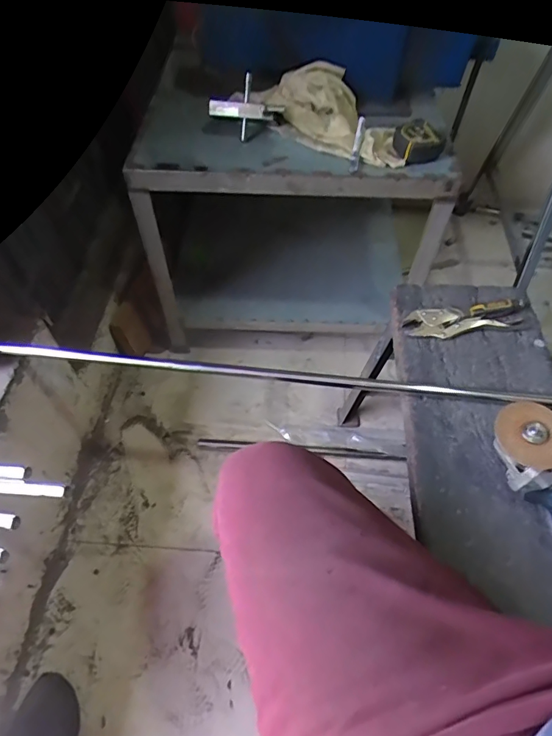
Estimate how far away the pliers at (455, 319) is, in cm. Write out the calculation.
Edge pixels: (401, 322), (522, 309)
Real span parallel to the image plane ≈ 21.3 cm
Apparent span = √((522 − 401)² + (322 − 309)²) = 122 px
Focal length ≈ 460 px
Distance = focal length × real span / apparent span = 460 × 21.3 / 122 = 80.3 cm
